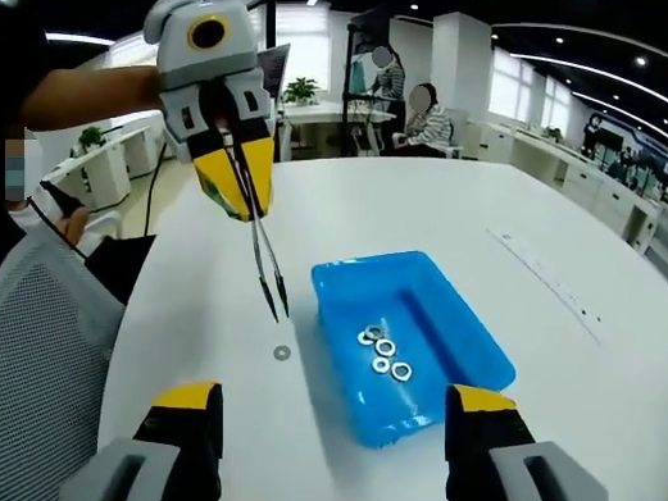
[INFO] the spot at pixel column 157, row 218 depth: 2069 millimeters
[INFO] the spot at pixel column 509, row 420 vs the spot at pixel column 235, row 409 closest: the spot at pixel column 509, row 420
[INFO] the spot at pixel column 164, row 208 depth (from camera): 2237 millimeters
